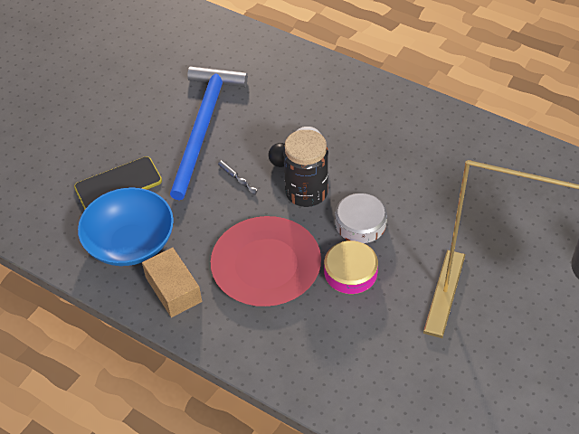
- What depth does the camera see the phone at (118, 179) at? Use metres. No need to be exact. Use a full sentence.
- Along the camera's viewing axis, the phone at (118, 179) is 1.7 meters out.
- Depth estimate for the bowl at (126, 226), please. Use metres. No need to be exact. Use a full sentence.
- From where the picture was taken, the bowl at (126, 226) is about 1.6 meters away.
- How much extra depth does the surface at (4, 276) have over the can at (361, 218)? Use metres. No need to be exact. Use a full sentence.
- The extra depth of the surface at (4, 276) over the can at (361, 218) is 1.0 meters.
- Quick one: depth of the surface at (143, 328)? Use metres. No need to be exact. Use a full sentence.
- Relative to the camera, the surface at (143, 328) sits at a depth of 1.5 meters.
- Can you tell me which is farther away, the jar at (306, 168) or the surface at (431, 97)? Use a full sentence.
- Comparing the jar at (306, 168) with the surface at (431, 97), the object at greater depth is the surface at (431, 97).
